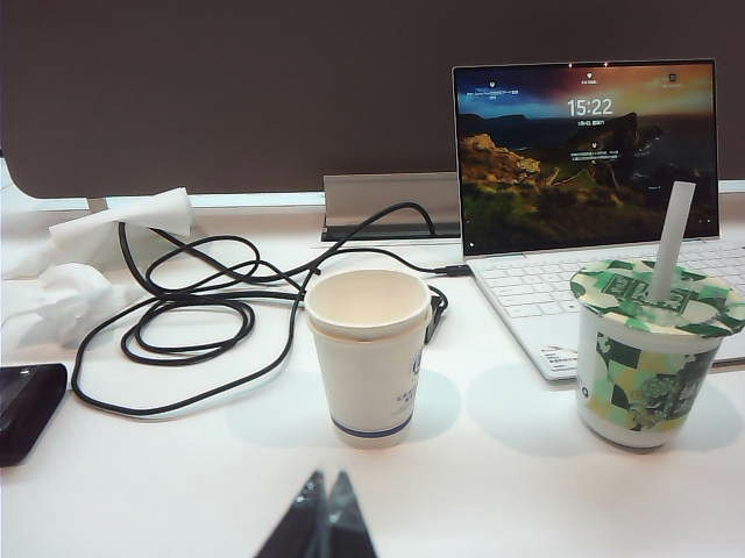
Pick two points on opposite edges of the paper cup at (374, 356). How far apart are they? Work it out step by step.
Actual size: about 10.6 cm
Opposite edges: (371, 270), (379, 443)
Apparent size = sqrt((379 - 371)^2 + (443 - 270)^2) = 173 px
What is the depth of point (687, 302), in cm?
29.3
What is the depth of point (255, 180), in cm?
72.0
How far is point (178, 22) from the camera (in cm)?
62.9
